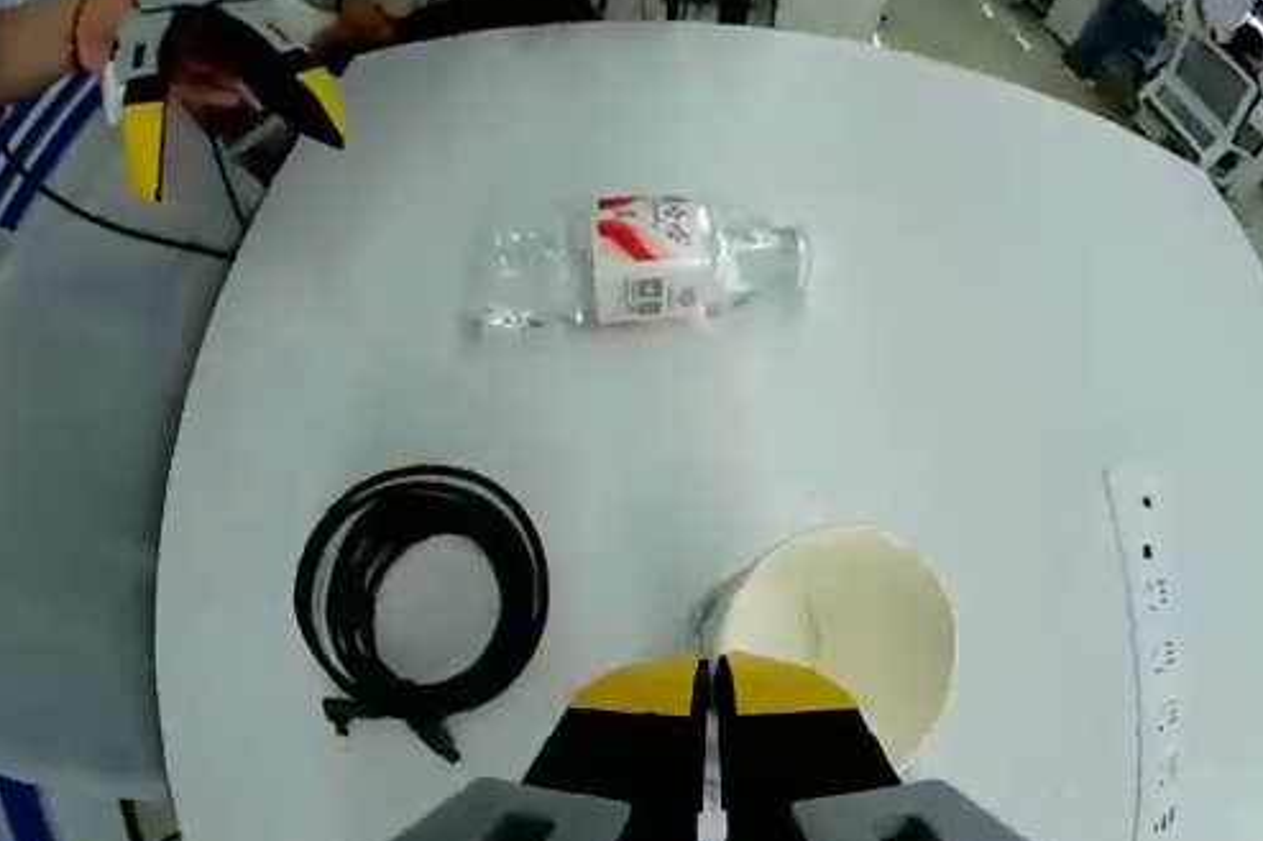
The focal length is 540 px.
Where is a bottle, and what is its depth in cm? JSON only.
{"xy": [653, 256], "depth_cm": 22.5}
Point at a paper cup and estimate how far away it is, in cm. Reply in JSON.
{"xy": [839, 601], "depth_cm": 12.1}
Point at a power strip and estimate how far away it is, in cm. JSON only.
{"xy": [1141, 520], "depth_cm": 25.6}
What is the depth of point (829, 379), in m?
0.268
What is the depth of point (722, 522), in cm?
23.3
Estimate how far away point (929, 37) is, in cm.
207.0
